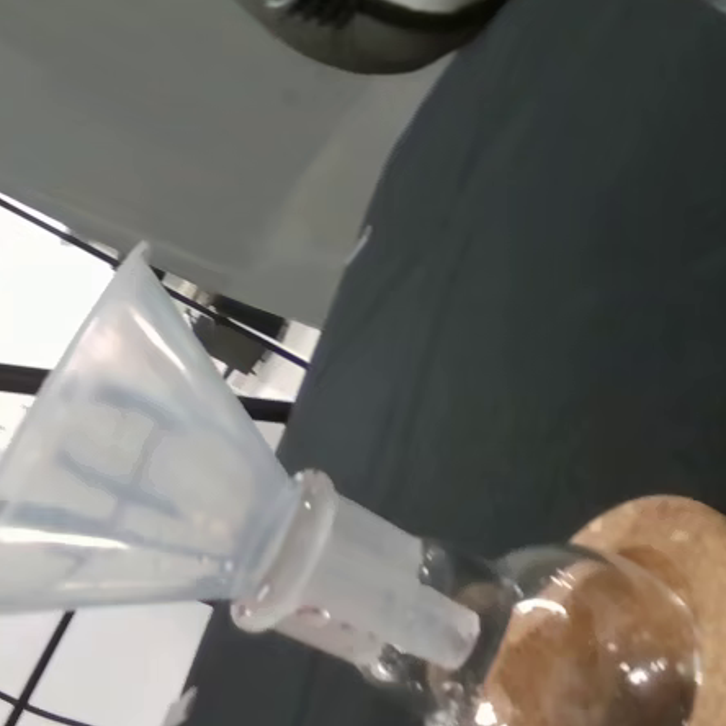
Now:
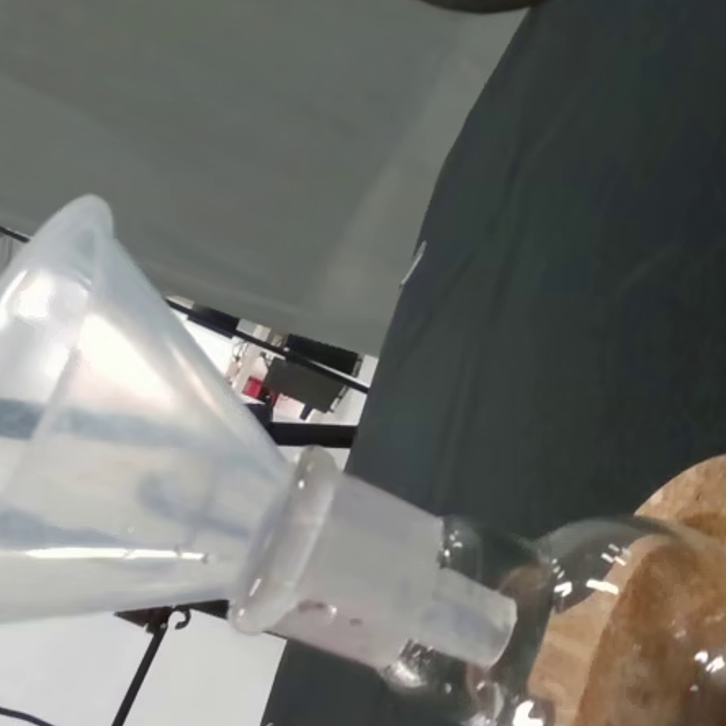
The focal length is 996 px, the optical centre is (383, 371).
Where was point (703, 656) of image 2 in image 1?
[626, 665]
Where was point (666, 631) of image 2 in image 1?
[599, 644]
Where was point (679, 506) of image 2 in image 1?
[616, 536]
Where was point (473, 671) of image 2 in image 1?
[435, 671]
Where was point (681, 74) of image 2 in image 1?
[636, 114]
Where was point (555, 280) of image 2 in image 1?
[503, 292]
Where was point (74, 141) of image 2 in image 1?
[16, 84]
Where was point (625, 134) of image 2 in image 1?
[580, 162]
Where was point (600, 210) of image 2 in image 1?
[552, 232]
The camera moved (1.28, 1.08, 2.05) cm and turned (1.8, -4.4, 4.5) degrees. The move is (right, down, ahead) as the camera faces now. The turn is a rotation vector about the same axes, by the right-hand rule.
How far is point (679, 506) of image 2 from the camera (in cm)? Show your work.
Same point in image 1: (616, 536)
Lens distortion: small
Without the rotation = (616, 536) rotated by (-1.8, 4.4, -4.5) degrees = (714, 550)
Parallax in y = 550 - 506 = 44 px
Pixels from centre = 550 - 371 = 179 px
Depth = (focal length × move down - pixels from centre × move ahead) / parallax = (996 × 1.08 - 179 × 2.05) / 44 = (1075.68 - 366.95) / 44 = 708.73 / 44 = 16.1 cm
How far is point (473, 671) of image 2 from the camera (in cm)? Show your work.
Same point in image 1: (435, 671)
Lens distortion: small
Without the rotation = (435, 671) rotated by (-1.8, 4.4, -4.5) degrees = (538, 700)
Parallax in x = 538 - 473 = 65 px
Pixels from centre = 538 - 383 = 155 px
Depth = (focal length × move right - pixels from centre × move ahead) / parallax = (996 × 1.28 - 155 × 2.05) / 65 = (1274.88 - 317.75) / 65 = 957.13 / 65 = 14.7 cm
